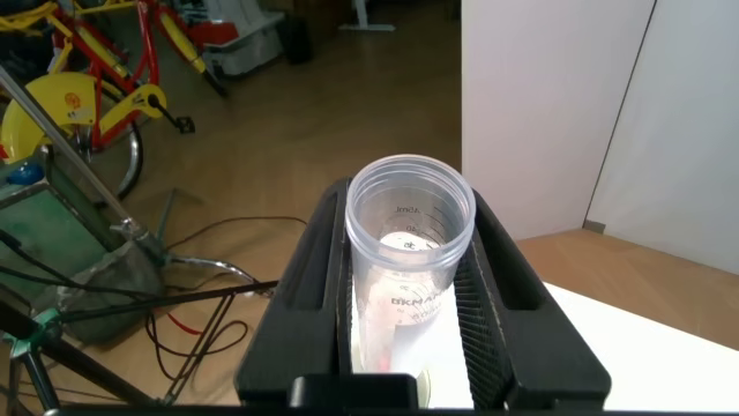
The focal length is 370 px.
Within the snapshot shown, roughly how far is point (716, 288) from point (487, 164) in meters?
0.720

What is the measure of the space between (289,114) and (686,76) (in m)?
1.922

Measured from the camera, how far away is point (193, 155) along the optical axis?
220.7 cm

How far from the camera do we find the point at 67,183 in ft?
4.291

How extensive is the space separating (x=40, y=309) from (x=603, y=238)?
180.1 centimetres

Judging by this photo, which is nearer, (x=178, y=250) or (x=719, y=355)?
(x=719, y=355)

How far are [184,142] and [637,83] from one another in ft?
7.551

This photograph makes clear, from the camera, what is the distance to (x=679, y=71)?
31.90 inches

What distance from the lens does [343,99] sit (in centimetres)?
231.5

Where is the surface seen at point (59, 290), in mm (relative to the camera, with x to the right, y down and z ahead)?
(-972, 267, 1185)

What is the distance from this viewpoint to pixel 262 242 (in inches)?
61.41

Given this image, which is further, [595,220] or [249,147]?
[249,147]

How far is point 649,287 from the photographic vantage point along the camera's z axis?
1.064m

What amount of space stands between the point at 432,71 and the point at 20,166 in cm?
207.5

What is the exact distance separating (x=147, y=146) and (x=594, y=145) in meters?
2.478

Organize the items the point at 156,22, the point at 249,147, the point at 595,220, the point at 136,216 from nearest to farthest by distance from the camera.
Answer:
the point at 595,220 < the point at 136,216 < the point at 249,147 < the point at 156,22

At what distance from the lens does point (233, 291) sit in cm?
106.2

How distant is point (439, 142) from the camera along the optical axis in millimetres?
1834

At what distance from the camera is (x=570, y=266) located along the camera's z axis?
3.806 ft

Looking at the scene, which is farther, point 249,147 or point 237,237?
point 249,147

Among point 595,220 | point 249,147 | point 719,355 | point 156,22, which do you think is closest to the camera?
point 719,355

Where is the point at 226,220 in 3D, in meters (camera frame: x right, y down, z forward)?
(-0.625, 0.060, 1.716)

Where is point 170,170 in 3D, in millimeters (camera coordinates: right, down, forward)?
(-1108, -211, 2142)
